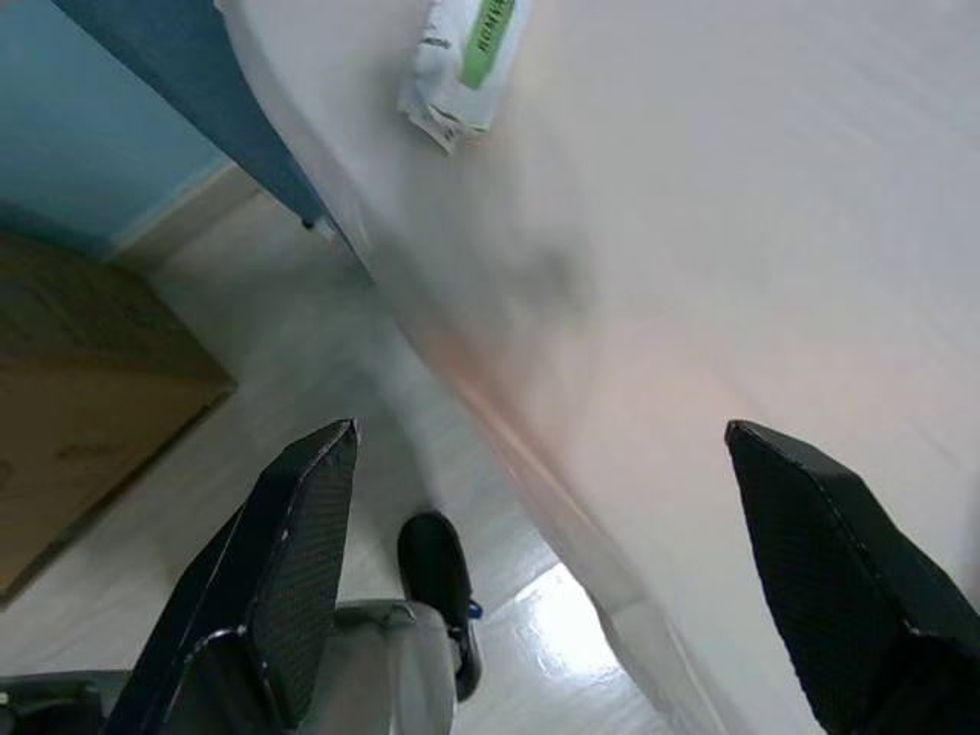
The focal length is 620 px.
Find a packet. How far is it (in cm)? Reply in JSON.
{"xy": [458, 63], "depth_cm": 29.0}
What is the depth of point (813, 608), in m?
0.081
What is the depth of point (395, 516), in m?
0.681
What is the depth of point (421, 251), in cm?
28.9
